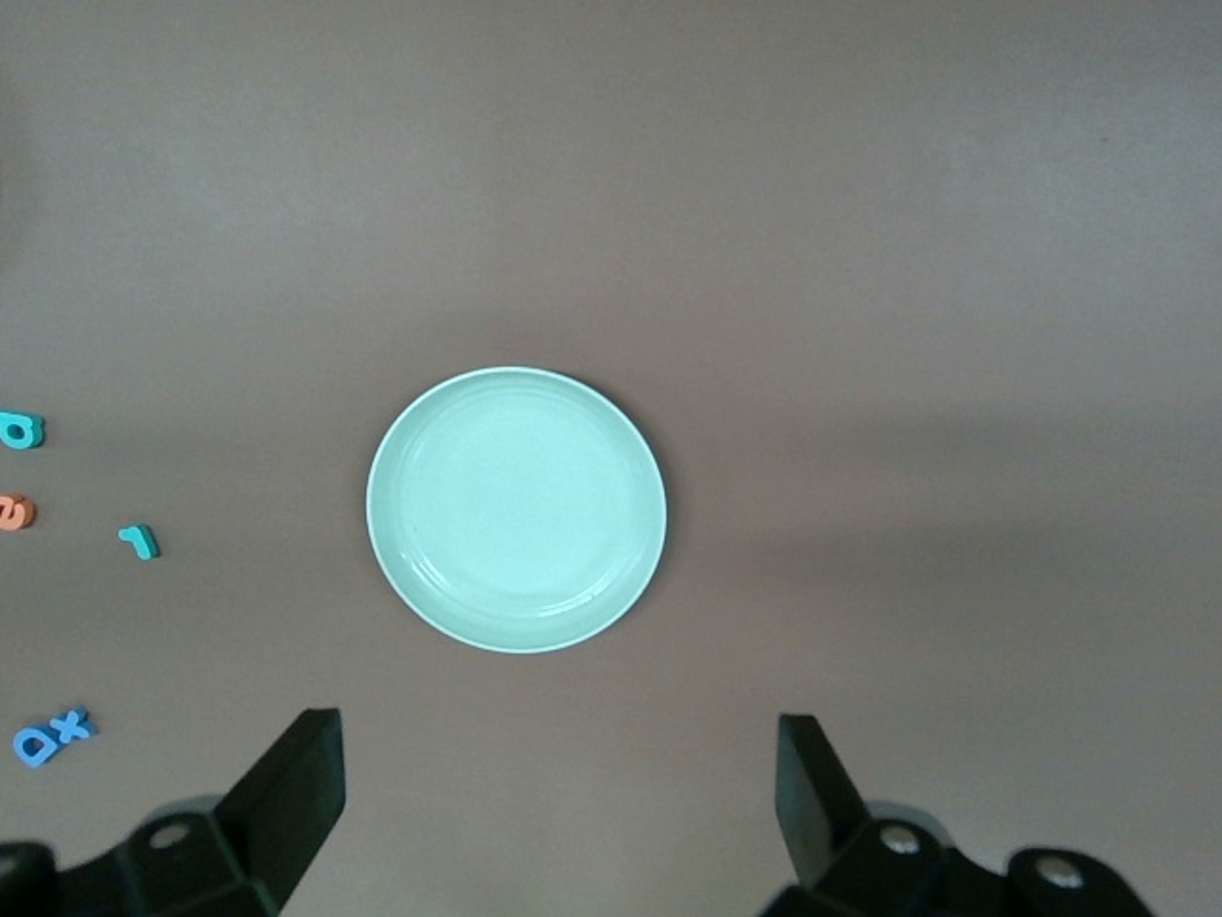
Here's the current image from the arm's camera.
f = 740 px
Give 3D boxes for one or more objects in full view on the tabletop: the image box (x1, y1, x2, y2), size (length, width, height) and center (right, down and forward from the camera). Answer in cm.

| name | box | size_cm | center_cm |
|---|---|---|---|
| turquoise plate | [367, 367, 666, 653] | [19.4, 19.3, 2.0] | [-6.3, 3.7, 50.4] |

